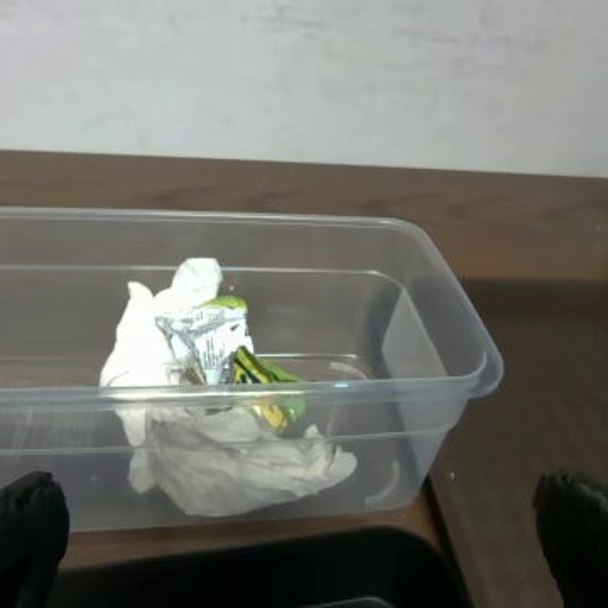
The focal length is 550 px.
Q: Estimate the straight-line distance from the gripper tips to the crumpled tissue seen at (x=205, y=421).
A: It's 121 millimetres.
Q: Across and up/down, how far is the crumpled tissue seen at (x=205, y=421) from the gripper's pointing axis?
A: Move 35 millimetres left and 60 millimetres down.
